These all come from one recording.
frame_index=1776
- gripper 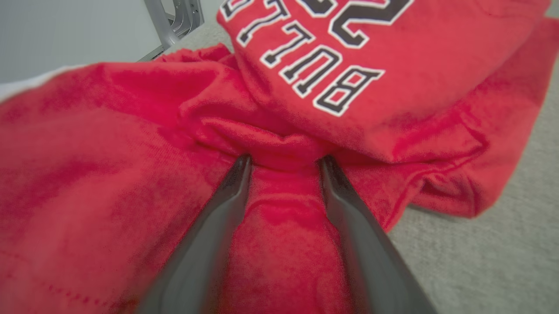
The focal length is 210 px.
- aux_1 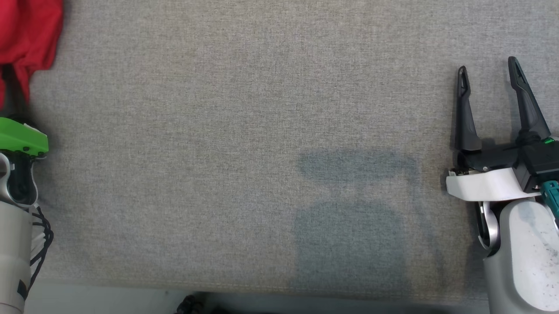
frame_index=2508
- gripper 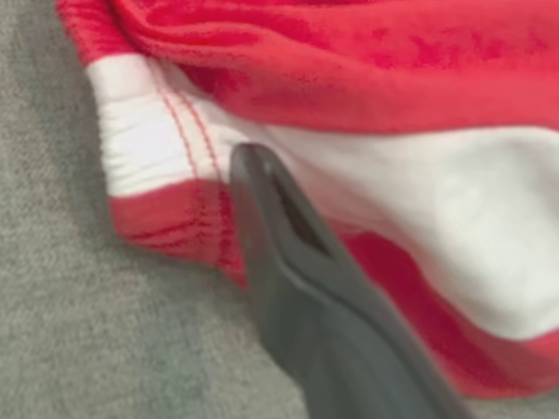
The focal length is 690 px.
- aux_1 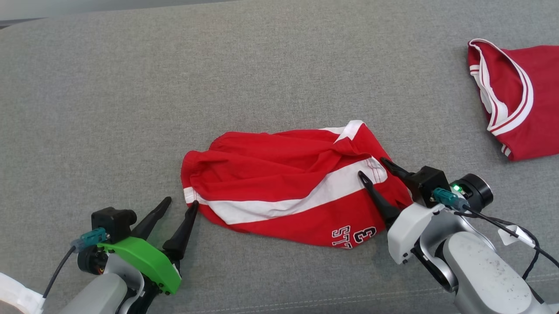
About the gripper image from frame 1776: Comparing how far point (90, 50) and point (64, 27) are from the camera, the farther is point (90, 50).
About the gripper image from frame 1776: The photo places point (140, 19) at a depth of 0.451 m.
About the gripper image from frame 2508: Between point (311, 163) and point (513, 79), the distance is 0.037 m.
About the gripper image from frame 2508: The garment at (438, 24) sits 0.123 m from the camera.
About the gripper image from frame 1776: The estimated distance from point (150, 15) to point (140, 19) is 0.027 m.
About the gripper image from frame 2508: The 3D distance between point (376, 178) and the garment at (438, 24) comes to 0.028 m.
